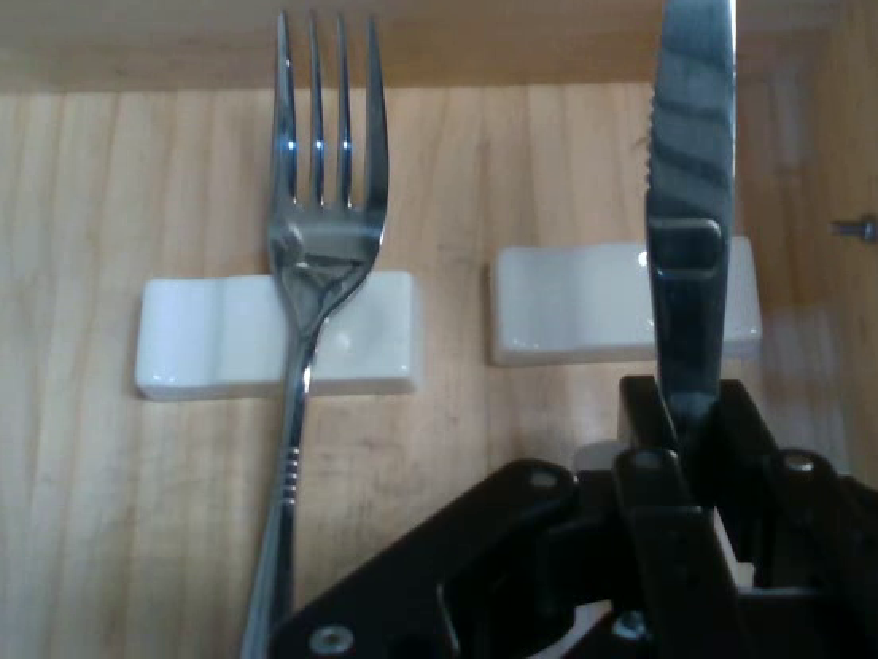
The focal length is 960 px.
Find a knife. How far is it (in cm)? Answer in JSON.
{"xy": [694, 86], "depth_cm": 15.6}
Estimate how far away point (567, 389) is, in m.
0.273
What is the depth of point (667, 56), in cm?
15.6
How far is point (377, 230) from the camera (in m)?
0.260
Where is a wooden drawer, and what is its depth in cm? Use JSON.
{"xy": [517, 5], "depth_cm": 26.5}
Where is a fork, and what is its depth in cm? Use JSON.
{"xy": [323, 245], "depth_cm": 25.7}
